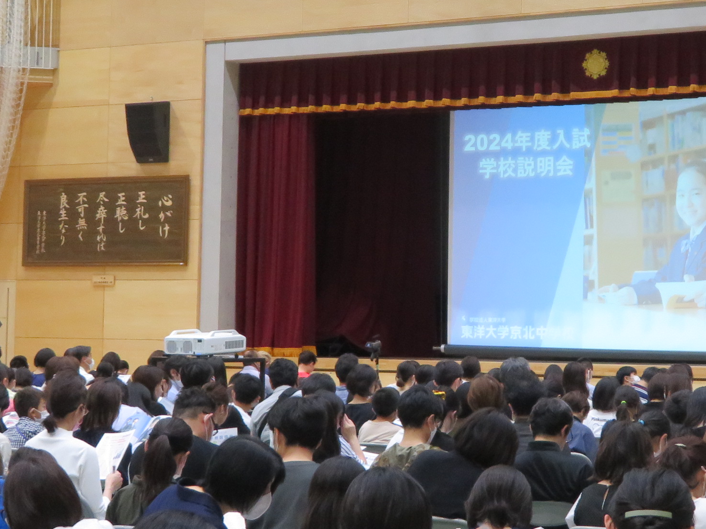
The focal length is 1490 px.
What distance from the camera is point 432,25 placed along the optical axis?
1483cm

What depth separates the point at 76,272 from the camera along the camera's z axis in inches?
665

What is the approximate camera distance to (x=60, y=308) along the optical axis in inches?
668

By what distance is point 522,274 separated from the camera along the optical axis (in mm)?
15518

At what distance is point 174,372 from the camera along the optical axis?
36.6ft

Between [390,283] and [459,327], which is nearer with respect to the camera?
[459,327]

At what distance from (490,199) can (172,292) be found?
3.57 metres

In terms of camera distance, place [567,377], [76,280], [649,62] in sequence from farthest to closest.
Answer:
[76,280], [649,62], [567,377]

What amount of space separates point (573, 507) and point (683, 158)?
380 inches

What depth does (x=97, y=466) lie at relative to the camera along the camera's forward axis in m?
6.30

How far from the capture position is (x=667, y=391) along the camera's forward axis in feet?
29.7

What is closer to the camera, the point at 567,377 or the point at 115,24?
the point at 567,377

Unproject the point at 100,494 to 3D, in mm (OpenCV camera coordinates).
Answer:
(-1048, 959, 6349)

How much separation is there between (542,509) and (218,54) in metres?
11.0

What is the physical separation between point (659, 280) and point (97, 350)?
20.5ft

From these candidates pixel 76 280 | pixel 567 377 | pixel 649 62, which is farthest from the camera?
pixel 76 280

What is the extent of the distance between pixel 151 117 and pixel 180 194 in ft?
2.95

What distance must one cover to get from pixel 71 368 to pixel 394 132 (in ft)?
37.0

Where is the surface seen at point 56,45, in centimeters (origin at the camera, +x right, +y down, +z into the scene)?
(-336, -250, 1718)

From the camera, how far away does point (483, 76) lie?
50.2 feet

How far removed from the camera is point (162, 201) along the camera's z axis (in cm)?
1633

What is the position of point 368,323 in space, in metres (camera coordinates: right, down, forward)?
(0.20, 0.74, 18.91)
